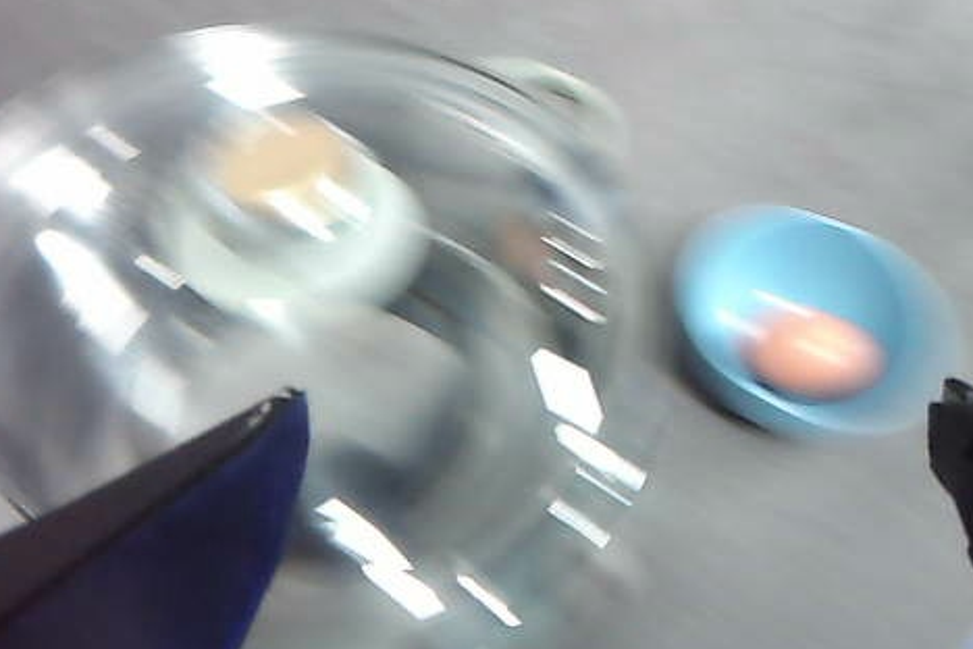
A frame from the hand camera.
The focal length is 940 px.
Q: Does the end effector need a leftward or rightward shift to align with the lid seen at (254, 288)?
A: left
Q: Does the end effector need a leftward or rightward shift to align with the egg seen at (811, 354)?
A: right
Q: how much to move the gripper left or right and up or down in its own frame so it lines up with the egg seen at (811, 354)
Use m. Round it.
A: right 0.09, down 0.14
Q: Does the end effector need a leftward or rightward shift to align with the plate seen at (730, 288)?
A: right
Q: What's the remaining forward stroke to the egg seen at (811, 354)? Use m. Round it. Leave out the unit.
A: 0.27
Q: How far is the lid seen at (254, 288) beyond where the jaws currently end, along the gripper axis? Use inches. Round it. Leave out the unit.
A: 6
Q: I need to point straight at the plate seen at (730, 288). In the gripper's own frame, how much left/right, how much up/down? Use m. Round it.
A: right 0.06, down 0.13
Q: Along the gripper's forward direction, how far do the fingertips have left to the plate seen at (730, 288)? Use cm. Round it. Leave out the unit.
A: 32
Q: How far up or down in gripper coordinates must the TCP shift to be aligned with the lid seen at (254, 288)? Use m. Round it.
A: down 0.04
